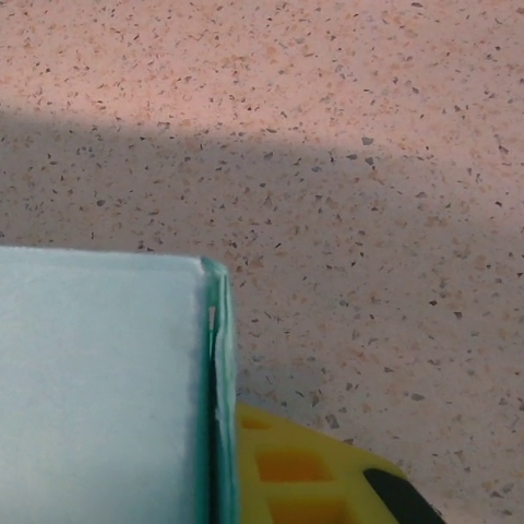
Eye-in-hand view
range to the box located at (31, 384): 55 mm.
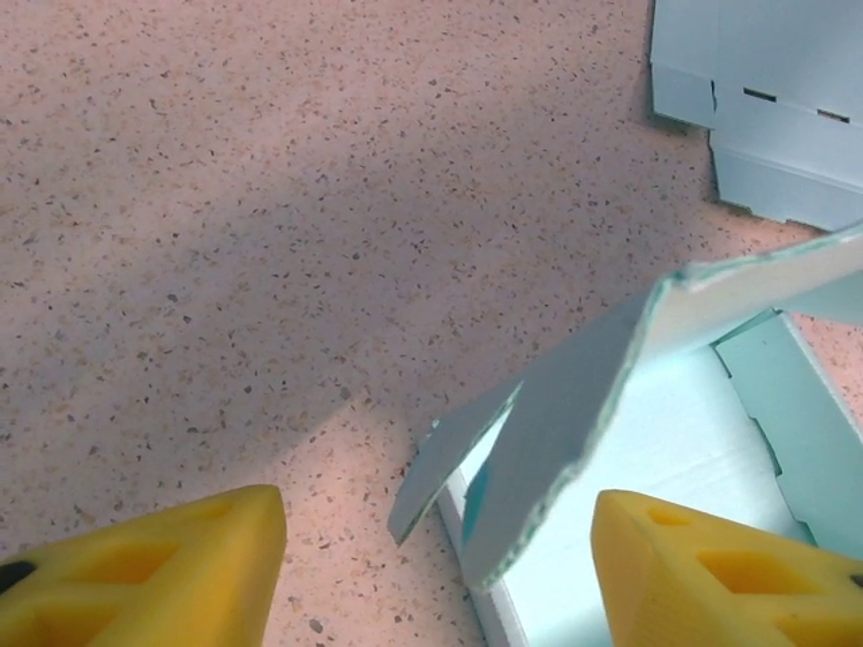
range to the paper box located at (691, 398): 234 mm.
